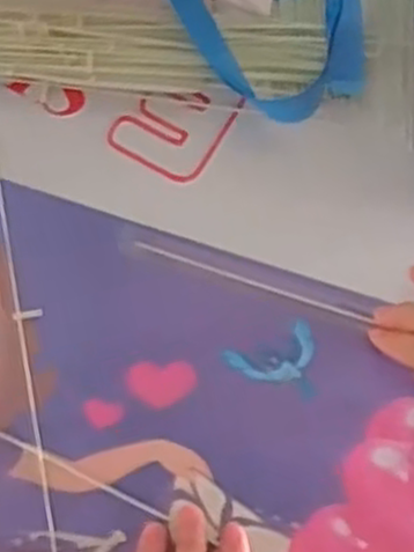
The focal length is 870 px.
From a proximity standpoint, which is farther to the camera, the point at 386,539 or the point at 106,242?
the point at 106,242

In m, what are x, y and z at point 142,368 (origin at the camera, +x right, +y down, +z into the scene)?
(-0.037, 0.053, 0.505)

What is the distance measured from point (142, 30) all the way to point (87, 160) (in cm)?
10.1

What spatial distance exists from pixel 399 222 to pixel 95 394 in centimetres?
22.2

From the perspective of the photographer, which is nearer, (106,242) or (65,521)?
(65,521)

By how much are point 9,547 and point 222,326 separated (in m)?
0.17

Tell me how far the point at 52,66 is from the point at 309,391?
0.27 meters

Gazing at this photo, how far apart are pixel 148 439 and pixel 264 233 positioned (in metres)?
0.15

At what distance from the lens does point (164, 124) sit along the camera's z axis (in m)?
0.58

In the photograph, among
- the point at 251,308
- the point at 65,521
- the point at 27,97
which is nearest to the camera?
the point at 65,521

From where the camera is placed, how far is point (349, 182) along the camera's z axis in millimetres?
564

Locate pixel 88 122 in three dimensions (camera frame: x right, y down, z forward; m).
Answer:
(-0.079, -0.103, 0.574)

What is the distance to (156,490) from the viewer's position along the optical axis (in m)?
0.48

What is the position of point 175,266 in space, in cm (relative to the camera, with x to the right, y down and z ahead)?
(-1.9, -0.6, 52.7)

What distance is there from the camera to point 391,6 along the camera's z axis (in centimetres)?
61.8

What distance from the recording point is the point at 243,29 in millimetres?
592

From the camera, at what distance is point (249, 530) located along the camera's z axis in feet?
1.56

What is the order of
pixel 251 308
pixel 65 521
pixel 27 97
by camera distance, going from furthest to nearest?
pixel 27 97
pixel 251 308
pixel 65 521

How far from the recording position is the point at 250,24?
603mm

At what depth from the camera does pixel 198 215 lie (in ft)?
1.82

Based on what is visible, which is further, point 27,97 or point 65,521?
point 27,97

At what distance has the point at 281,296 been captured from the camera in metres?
0.53
